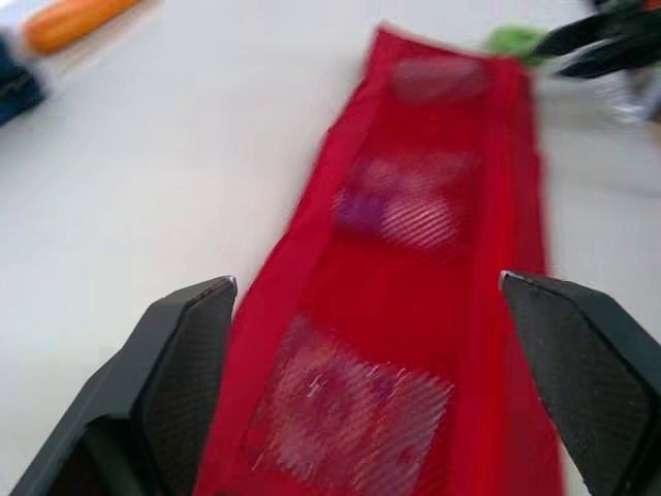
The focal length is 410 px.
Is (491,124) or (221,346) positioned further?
(491,124)

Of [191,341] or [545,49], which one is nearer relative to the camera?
[191,341]

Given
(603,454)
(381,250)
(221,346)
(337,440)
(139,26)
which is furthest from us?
(139,26)

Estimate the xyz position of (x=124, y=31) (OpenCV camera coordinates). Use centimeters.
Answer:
(-25.1, -26.4, 48.3)

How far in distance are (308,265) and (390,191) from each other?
86 millimetres

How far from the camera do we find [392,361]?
21.3 cm

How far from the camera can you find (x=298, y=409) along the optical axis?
19.7 cm

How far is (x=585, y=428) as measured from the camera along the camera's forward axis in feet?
0.23

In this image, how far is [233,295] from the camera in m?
0.10

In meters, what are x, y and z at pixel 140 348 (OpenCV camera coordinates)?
(-0.031, 0.016, 0.064)

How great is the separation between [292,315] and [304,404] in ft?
0.16

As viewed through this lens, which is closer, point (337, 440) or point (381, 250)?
point (337, 440)

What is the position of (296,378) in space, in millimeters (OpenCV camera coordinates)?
(-18, 66, 207)

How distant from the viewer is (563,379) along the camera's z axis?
7.7cm

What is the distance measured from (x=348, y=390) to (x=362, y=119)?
23.7 centimetres

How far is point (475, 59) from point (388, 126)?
14.0 centimetres

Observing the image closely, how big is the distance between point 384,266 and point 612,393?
19.0cm

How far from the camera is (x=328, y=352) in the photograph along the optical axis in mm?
215

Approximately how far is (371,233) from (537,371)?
0.18 meters

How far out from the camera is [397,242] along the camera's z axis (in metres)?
0.26

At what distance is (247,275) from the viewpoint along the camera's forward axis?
25.3cm

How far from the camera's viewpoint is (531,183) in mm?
311

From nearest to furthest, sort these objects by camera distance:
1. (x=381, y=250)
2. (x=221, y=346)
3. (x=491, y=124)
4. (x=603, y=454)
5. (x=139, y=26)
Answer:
(x=603, y=454), (x=221, y=346), (x=381, y=250), (x=491, y=124), (x=139, y=26)
